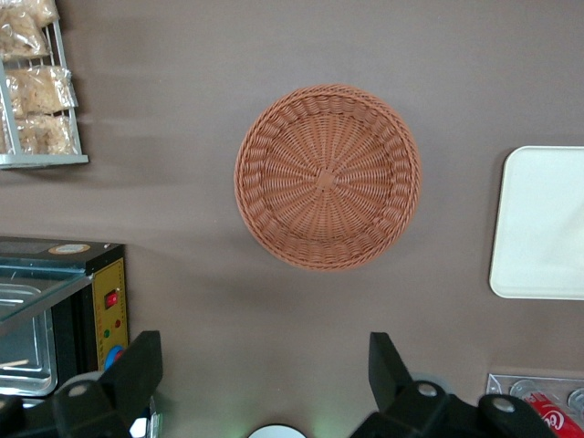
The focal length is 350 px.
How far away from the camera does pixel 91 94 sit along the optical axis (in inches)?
23.78

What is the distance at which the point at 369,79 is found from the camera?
1.890 ft

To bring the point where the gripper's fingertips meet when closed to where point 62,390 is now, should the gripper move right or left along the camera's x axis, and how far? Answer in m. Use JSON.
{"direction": "left", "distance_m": 0.057}

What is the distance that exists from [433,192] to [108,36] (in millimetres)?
607

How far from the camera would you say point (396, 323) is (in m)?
0.658

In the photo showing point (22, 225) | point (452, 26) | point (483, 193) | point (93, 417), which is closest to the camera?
point (93, 417)

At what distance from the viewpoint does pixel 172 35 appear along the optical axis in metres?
0.579

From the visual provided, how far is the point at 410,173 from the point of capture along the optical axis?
0.553m

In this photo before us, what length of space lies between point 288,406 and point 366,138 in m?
0.536

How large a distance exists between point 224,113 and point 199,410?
1.912ft

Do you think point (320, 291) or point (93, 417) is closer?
point (93, 417)

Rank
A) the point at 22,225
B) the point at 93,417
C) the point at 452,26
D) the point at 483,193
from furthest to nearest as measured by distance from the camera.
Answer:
the point at 22,225 > the point at 483,193 > the point at 452,26 > the point at 93,417

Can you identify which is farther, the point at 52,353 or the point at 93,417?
the point at 52,353

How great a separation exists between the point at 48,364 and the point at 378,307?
1.855 ft

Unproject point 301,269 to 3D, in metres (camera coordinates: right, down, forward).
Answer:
(0.013, 0.084, 0.646)

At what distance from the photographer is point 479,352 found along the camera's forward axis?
0.660 meters

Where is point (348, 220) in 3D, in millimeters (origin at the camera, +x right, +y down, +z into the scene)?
(92, -6, 611)

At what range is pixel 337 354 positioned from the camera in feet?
2.219

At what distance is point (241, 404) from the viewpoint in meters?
0.709

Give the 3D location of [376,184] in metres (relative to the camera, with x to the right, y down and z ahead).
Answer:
(0.138, -0.066, 0.597)

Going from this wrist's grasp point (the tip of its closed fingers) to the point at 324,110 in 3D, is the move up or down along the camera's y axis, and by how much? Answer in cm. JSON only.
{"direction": "up", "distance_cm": 23.4}

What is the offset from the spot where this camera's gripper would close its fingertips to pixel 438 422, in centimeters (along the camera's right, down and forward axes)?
(5.0, 0.0, -7.0)

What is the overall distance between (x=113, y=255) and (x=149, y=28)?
0.385 m

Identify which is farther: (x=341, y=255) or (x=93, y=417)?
(x=341, y=255)

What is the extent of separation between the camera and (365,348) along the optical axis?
2.201 ft

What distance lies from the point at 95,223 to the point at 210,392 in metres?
0.398

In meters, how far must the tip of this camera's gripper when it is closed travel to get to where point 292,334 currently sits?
0.533
